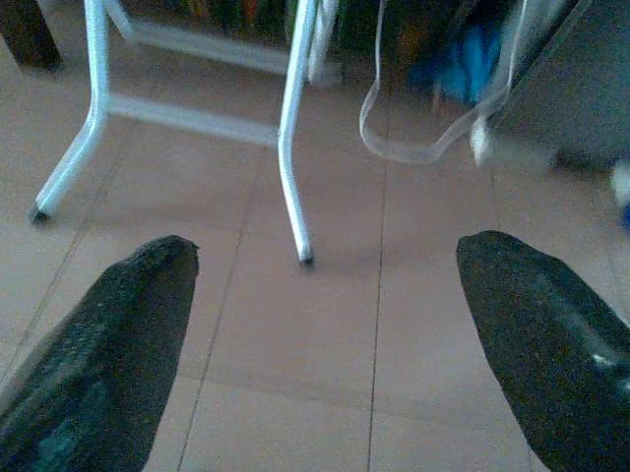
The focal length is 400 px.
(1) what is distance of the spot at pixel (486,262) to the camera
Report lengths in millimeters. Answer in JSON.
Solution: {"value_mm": 85}
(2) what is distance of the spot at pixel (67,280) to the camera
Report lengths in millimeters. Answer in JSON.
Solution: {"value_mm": 714}
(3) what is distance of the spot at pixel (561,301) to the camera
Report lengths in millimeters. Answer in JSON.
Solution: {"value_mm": 66}
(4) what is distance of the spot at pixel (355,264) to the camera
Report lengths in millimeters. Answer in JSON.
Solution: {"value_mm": 831}
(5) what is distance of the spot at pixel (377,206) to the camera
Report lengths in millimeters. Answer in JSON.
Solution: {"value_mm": 905}
